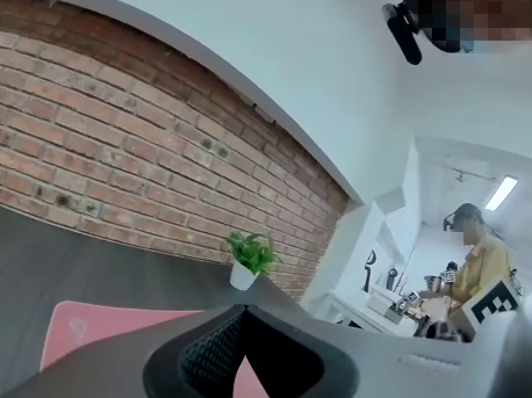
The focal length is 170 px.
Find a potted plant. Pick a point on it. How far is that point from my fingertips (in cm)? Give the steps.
Where the fingertips would meet: pixel (255, 302), depth ≈ 11.0 cm
Potted plant: pixel (253, 257), depth ≈ 62.8 cm
Forward = object depth - fingertip depth = 62.8 - 11.0 = 51.8 cm
Right of the fingertips ≈ 3.0 cm
Down from the fingertips ≈ 7.2 cm
Total distance = sqrt(forward^2 + right^2 + down^2) = sqrt(51.8^2 + 3.0^2 + 7.2^2) = 52.4 cm
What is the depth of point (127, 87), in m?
0.40
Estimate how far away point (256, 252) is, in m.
0.63
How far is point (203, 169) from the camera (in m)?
0.62
